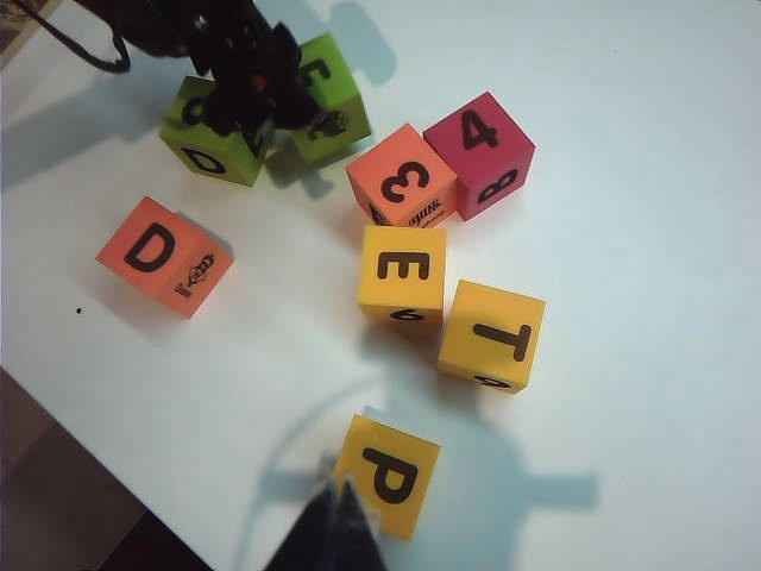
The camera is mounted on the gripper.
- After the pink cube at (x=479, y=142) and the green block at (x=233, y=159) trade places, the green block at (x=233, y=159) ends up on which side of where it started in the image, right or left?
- Right
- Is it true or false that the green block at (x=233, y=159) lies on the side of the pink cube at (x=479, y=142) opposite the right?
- True
